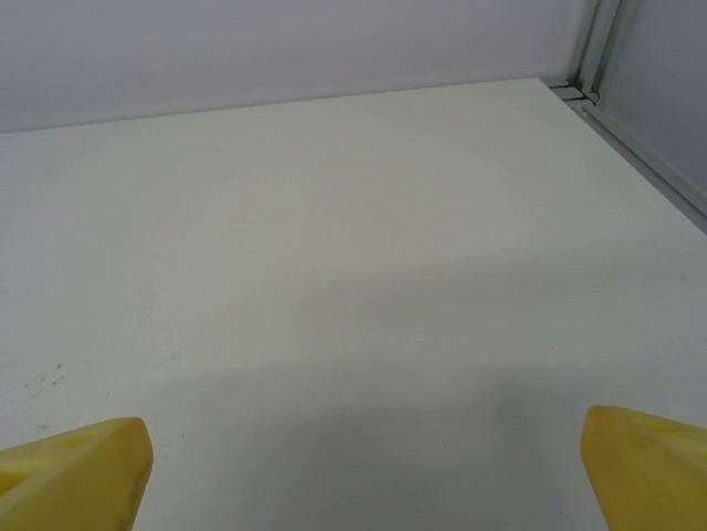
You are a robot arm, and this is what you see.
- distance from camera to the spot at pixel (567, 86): 16.9 inches
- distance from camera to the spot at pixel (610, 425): 3.3 inches
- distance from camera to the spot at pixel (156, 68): 14.5 inches
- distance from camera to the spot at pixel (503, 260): 9.0 inches
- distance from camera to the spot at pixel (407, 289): 8.6 inches
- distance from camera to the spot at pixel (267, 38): 14.4 inches
